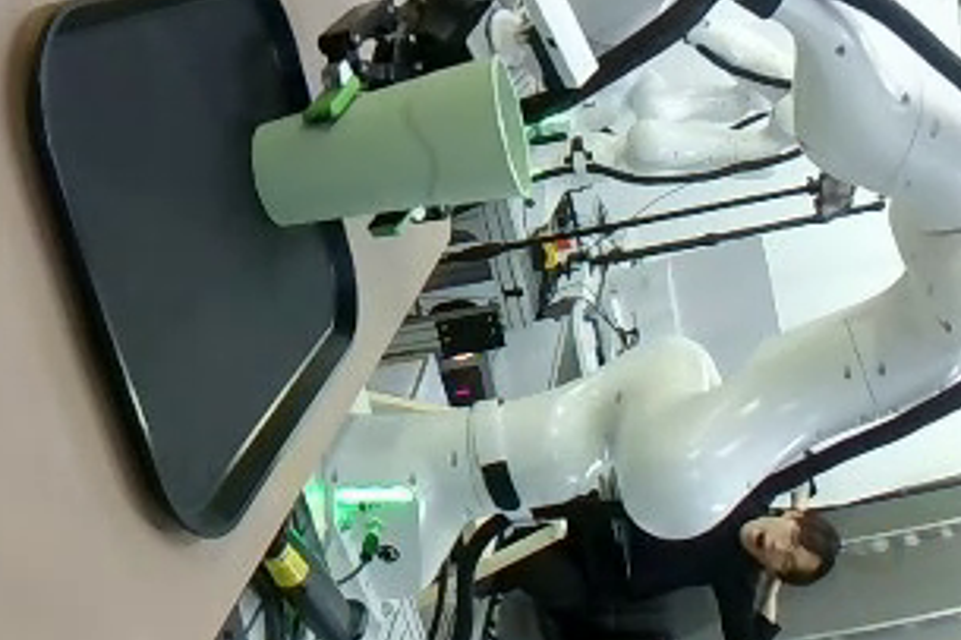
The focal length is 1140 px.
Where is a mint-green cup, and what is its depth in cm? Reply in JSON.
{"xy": [439, 137], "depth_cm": 64.6}
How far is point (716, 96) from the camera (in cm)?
254.0
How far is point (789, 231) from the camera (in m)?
2.749
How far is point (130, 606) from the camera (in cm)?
47.1
